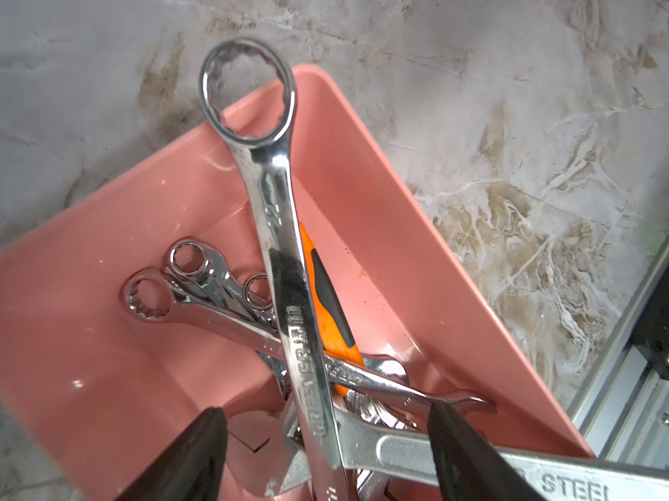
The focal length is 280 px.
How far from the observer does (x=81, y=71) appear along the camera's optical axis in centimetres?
17.2

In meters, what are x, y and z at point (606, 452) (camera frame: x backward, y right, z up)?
(-0.242, 0.233, -0.163)

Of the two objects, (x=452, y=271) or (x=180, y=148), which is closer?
(x=180, y=148)

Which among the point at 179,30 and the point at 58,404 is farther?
the point at 179,30

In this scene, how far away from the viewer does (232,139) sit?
0.097 metres

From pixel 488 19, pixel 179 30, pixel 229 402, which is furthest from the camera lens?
pixel 488 19

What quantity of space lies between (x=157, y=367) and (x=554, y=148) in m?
0.355

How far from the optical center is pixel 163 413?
13.7 centimetres

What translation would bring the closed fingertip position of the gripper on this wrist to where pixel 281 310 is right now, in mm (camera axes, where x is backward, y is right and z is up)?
(-26, -21, 29)

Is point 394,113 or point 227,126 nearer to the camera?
point 227,126

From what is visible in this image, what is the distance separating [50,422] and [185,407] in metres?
0.074

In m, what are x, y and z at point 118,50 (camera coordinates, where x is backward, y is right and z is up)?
(-0.178, -0.137, 0.119)

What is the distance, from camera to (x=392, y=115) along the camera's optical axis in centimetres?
22.6

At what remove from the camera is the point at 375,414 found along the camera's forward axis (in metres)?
0.174

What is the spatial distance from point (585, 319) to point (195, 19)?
1.252 ft

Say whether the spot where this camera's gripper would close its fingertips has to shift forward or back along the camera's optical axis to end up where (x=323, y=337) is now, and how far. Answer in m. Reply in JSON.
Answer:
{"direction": "forward", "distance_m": 0.074}

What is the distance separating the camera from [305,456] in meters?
0.148

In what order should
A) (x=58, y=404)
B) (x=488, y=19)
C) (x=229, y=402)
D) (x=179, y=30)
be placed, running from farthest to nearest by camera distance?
(x=488, y=19) > (x=179, y=30) > (x=229, y=402) > (x=58, y=404)

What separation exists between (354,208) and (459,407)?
0.127 metres

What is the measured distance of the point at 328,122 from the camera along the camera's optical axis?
0.133 metres

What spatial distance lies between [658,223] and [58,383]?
47.1cm

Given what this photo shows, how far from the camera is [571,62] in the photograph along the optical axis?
0.283 meters

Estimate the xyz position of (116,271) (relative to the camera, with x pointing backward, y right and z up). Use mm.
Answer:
(-134, -106, -10)

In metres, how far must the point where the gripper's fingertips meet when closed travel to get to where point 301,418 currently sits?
0.052

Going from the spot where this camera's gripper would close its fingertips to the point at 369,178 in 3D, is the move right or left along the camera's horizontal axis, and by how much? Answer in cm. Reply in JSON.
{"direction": "right", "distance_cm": 1.9}

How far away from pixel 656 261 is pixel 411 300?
0.289 metres

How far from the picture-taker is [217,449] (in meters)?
0.085
